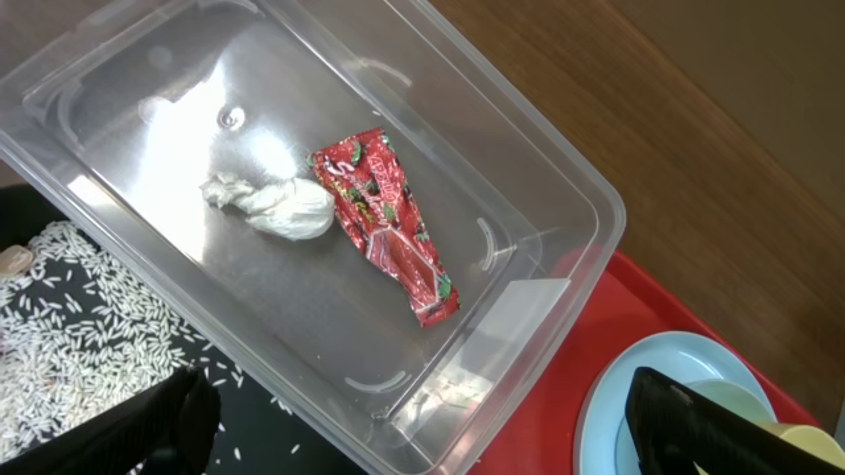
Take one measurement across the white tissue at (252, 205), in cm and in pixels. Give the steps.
Physical size ≈ 7.7 cm
Endpoints: (209, 202), (333, 211)
Size in the image = √((333 − 209)² + (211 − 202)²) = 124 px
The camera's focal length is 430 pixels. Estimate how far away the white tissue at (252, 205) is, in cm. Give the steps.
Distance from the camera = focal length × physical size / size in the image = 430 × 7.7 / 124 = 26.7 cm
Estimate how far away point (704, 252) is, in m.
0.378
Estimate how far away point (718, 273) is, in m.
0.378
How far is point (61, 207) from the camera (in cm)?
15.6
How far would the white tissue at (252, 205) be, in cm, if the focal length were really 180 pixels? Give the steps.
Distance from the camera = focal length × physical size / size in the image = 180 × 7.7 / 124 = 11.2 cm
